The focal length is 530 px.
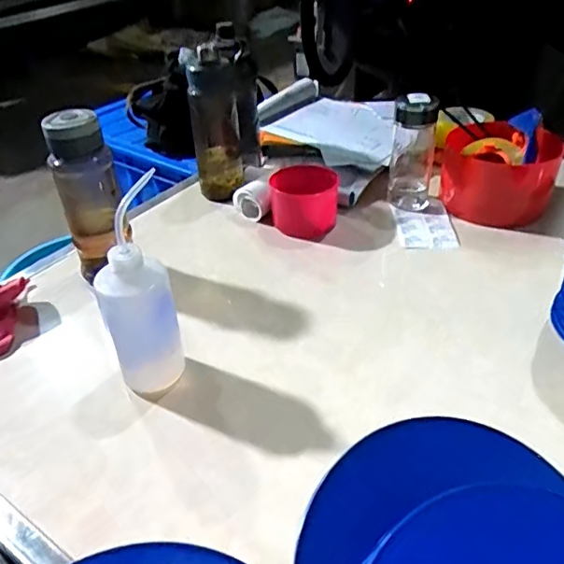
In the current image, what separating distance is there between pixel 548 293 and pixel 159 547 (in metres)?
0.58

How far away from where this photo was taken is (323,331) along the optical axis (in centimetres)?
64.9

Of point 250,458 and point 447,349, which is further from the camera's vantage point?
point 447,349

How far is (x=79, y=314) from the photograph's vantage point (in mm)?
699

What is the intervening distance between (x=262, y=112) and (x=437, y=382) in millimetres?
699

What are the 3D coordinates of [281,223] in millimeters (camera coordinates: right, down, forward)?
(-1, -89, 814)

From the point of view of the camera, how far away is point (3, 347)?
0.64 metres

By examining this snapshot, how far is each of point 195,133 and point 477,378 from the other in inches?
23.04

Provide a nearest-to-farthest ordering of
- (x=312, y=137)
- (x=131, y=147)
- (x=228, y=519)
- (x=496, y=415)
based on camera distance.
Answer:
1. (x=228, y=519)
2. (x=496, y=415)
3. (x=312, y=137)
4. (x=131, y=147)

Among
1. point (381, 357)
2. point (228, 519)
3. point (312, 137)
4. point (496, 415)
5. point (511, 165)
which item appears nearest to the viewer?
point (228, 519)

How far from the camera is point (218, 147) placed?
2.985 feet

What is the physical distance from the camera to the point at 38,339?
66.6cm

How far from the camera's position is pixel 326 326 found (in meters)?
0.66

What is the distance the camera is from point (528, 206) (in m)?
0.83

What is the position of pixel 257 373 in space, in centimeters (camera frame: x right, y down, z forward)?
(-2.8, 10.2, 59.6)

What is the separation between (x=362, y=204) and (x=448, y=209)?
13.9 centimetres

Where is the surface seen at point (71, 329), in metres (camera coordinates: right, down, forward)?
(-0.270, 0.060, 0.681)

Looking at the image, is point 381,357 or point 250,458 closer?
point 250,458

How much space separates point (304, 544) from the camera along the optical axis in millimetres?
260

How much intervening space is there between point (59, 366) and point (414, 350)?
0.42 meters

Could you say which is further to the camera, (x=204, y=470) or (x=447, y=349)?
(x=447, y=349)

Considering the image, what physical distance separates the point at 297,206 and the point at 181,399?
350 millimetres

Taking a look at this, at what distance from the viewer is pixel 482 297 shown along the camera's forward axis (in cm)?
68.5
